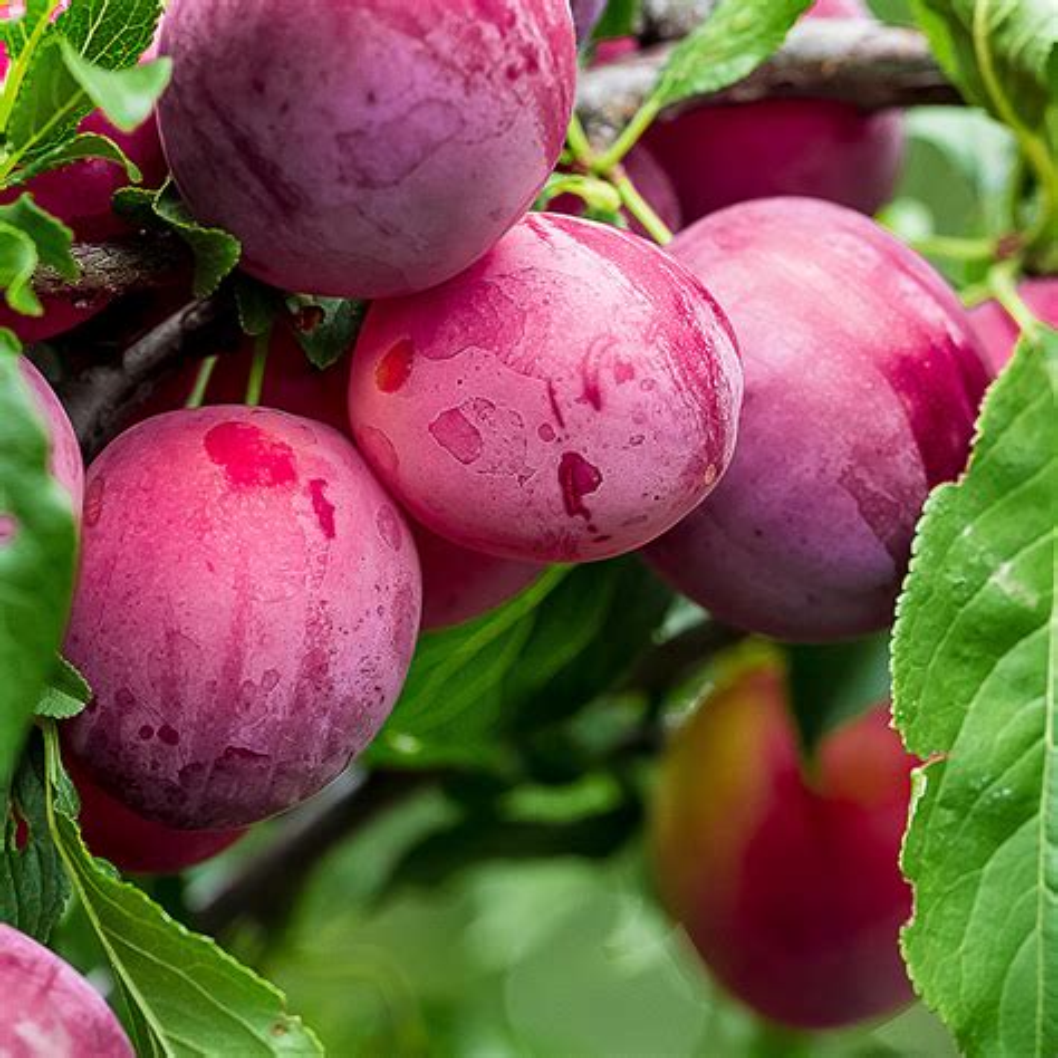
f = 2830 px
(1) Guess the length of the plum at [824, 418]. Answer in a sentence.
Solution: My estimate is 0.050m.
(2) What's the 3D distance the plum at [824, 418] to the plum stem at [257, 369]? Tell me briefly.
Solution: About 0.066m apart.
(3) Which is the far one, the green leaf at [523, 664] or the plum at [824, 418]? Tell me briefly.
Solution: Looks like the green leaf.
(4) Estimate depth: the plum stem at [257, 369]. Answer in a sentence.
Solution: I'd say 0.306m.
